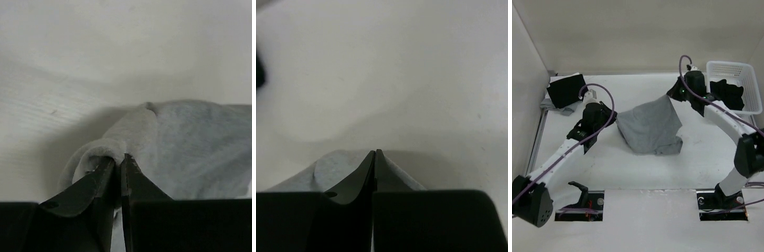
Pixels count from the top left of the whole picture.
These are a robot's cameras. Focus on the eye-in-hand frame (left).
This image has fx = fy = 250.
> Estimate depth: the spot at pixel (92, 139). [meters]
About 0.296 m
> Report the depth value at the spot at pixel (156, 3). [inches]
About 14.1 in
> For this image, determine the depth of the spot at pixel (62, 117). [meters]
About 0.277 m
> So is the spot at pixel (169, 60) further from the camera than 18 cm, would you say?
Yep
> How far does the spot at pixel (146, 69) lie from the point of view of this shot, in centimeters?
About 34.5 cm
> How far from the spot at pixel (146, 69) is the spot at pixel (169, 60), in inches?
About 1.9 in
